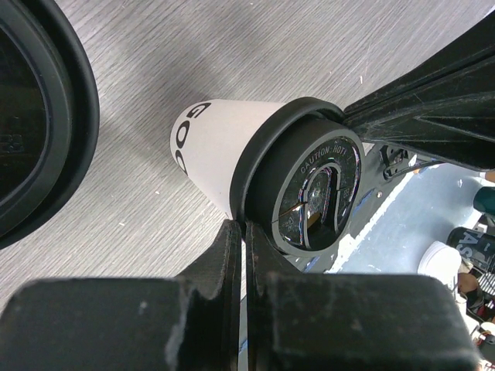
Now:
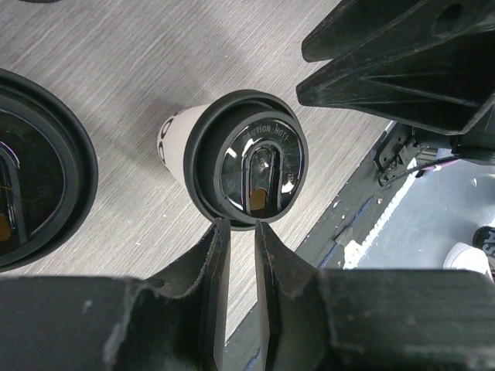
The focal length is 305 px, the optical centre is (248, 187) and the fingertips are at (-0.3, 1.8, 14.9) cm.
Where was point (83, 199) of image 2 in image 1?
[67, 176]
